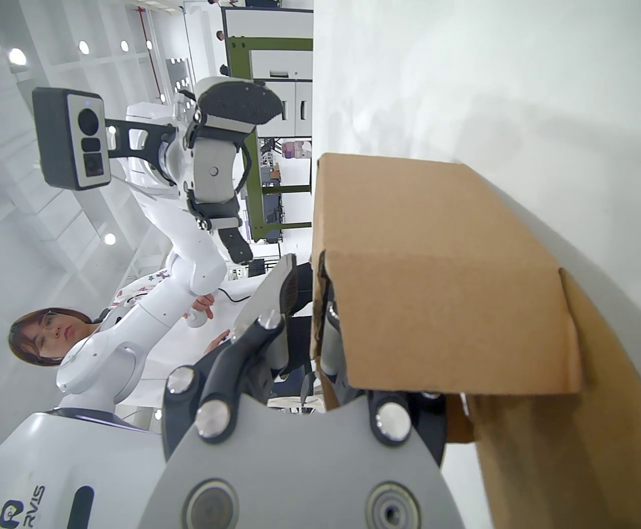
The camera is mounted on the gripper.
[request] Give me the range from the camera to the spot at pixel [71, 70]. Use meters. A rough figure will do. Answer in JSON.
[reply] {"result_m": 3.45}
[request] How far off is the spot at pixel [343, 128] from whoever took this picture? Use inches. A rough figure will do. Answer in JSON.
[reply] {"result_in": 12}
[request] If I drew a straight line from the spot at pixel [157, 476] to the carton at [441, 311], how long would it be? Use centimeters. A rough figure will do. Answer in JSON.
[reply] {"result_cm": 48}
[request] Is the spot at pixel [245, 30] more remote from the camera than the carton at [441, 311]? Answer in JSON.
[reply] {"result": true}
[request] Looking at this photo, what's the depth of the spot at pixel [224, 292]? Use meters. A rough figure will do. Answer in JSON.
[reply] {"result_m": 0.81}
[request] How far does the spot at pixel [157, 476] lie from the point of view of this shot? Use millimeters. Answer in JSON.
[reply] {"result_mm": 312}
